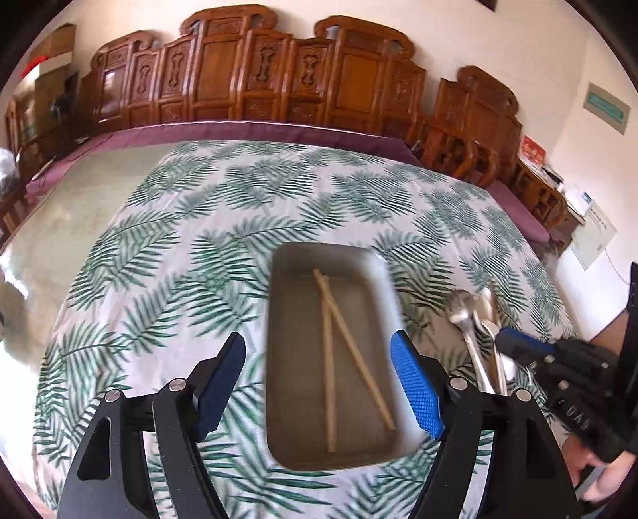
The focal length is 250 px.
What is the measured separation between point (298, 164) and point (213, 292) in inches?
13.65

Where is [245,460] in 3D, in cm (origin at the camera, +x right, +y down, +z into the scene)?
(-6.1, 15.8, 15.4)

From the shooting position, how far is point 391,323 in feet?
0.75

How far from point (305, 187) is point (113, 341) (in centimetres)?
38.3

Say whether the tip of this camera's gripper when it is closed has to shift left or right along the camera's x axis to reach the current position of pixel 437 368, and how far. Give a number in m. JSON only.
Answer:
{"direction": "right", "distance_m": 0.048}

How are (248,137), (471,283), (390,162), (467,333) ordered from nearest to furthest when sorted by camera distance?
1. (467,333)
2. (471,283)
3. (390,162)
4. (248,137)

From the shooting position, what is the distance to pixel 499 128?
1016mm

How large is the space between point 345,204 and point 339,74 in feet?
3.19

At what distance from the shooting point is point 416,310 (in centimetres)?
29.1

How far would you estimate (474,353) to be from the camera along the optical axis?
0.25 m

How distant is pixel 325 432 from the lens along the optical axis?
183 mm

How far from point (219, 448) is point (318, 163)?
529mm

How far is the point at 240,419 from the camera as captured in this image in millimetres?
178

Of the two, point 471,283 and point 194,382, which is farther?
point 471,283

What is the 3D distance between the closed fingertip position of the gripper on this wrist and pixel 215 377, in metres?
0.06

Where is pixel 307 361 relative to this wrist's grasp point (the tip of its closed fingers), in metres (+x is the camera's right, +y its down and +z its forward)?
(-0.010, 0.051, 0.095)

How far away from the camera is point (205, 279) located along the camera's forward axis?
0.27 m

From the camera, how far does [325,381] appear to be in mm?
215

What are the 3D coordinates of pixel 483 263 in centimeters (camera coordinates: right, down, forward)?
(31.1, -1.6, 38.6)

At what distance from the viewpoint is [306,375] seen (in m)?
0.22

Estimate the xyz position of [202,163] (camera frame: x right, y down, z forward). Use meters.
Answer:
(-0.246, -0.230, 0.440)

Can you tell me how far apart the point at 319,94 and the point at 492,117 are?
41.34 inches

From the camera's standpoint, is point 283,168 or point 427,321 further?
point 283,168

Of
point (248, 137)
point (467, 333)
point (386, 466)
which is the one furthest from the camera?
point (248, 137)

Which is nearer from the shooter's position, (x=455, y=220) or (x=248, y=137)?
(x=455, y=220)

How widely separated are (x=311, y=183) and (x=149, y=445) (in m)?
0.46

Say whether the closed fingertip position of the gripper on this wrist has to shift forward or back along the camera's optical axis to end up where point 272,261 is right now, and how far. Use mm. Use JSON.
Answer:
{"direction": "forward", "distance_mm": 100}
